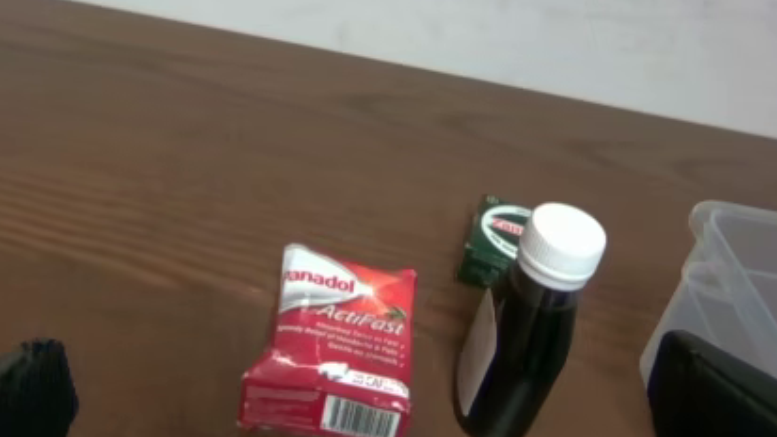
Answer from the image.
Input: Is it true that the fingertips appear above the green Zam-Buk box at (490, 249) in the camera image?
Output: no
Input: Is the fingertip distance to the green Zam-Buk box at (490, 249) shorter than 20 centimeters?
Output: no
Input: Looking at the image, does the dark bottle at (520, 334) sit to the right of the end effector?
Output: yes
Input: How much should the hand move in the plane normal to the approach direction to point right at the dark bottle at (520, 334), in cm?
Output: right: 6.8 centimeters, then down: 9.8 centimeters
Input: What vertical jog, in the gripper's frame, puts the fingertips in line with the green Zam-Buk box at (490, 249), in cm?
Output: down: 13.4 centimeters
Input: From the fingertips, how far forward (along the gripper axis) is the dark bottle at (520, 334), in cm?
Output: 11.3 centimeters
